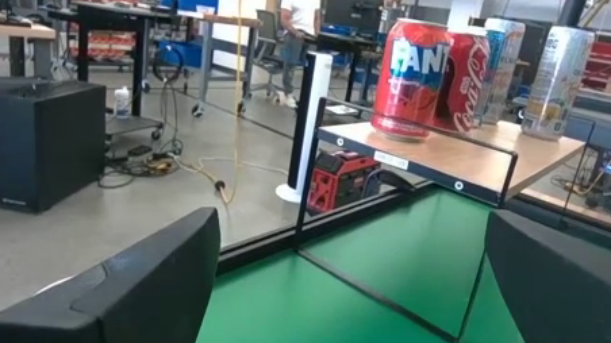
closer to camera: the spot at pixel (116, 50) or the spot at pixel (25, 234)? The spot at pixel (25, 234).
Estimate how far from the lens the spot at pixel (438, 141) is. 0.48 m.
Could you estimate how far the spot at pixel (123, 53) is from the camera? 3.60 m.
am i right that the spot at pixel (25, 196) is further from camera than the spot at pixel (123, 266)
True or false? True.
So how far away from us is the spot at pixel (137, 11) in this picture? 2.93 m.
